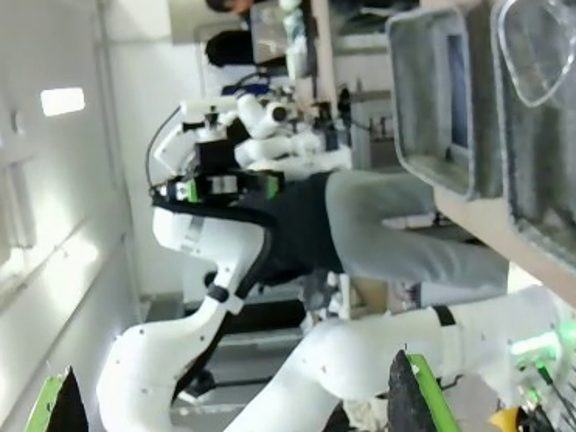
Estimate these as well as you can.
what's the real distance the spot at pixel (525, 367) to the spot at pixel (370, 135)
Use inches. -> About 60.7 inches apart.
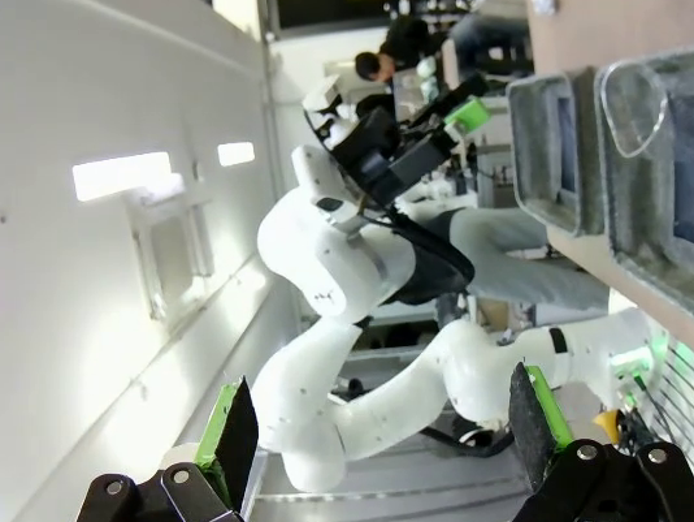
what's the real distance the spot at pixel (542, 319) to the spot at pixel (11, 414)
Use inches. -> About 99.8 inches apart.
